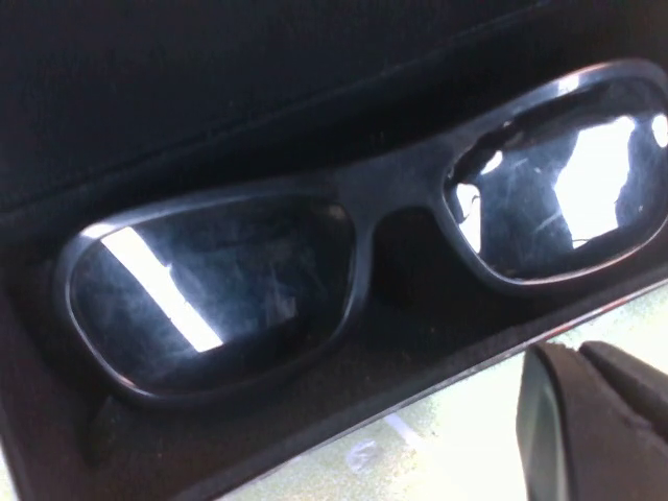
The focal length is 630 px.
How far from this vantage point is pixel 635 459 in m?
0.077

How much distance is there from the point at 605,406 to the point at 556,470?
0.049 feet

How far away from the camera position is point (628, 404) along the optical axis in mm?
91

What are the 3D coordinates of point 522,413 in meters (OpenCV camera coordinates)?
(0.034, 0.027, 0.112)

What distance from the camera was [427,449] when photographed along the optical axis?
0.144 meters

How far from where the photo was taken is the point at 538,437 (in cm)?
10.1

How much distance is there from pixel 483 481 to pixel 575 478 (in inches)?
2.92

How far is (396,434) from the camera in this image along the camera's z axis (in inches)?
5.71

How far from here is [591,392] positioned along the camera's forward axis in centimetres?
9.3

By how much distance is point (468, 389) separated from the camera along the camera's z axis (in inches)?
5.82

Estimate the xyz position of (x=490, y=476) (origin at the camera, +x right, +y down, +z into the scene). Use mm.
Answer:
(36, 49, 143)

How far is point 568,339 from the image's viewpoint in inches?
5.93

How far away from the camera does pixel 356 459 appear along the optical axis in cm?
14.3

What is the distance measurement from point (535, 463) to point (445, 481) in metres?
0.045

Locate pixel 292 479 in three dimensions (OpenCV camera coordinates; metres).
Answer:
(-0.008, 0.049, 0.142)
